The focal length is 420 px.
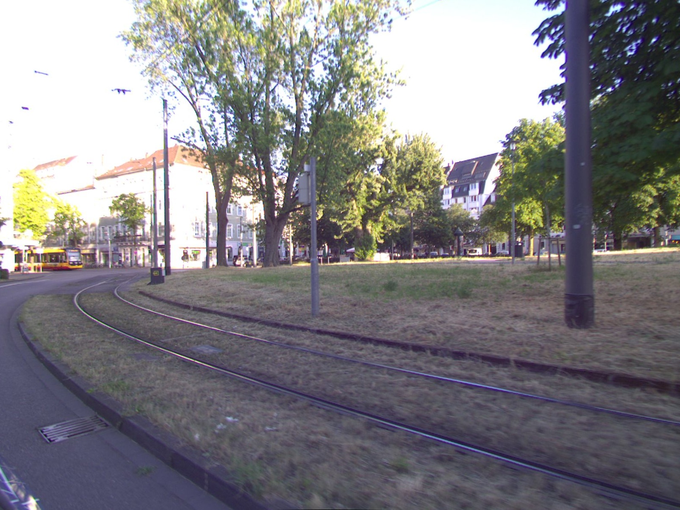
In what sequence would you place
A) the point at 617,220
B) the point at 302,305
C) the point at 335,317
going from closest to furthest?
the point at 335,317 → the point at 302,305 → the point at 617,220

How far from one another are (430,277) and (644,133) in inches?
349

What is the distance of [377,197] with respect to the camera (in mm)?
51932

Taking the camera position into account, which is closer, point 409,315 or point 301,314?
point 409,315

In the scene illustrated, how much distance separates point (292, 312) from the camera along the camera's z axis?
29.7 ft

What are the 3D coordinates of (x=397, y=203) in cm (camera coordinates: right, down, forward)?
(645, -561, 4803)

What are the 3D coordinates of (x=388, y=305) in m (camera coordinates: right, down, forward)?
(1.06, 1.08, 9.37)

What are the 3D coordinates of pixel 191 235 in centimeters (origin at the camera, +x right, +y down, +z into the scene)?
(-2600, -338, 7350)

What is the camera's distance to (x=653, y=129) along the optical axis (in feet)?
23.1

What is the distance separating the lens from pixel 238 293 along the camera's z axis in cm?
1335

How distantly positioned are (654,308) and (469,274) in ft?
26.2

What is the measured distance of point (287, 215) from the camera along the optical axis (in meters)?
26.3

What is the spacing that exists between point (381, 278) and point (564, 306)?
27.6 ft

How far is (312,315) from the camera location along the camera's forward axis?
854 cm

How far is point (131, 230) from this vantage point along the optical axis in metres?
69.2

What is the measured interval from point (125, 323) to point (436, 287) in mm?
8136

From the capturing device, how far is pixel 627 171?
6.47 m

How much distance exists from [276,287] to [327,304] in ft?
17.4

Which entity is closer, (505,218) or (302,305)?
(302,305)

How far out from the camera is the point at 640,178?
7459mm

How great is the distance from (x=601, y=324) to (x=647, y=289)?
426 cm

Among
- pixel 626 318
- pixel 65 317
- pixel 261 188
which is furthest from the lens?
pixel 261 188

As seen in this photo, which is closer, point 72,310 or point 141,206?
point 72,310
